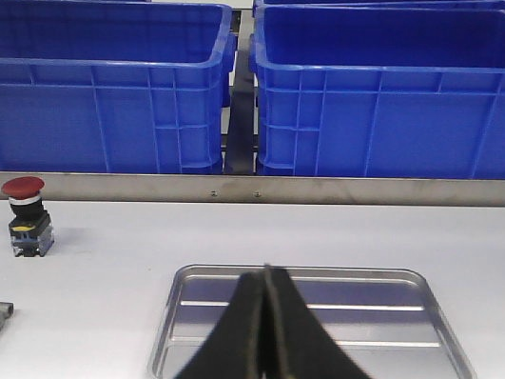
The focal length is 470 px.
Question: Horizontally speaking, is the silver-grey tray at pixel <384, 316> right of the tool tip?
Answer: Yes

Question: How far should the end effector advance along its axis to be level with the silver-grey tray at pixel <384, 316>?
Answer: 24.2 cm

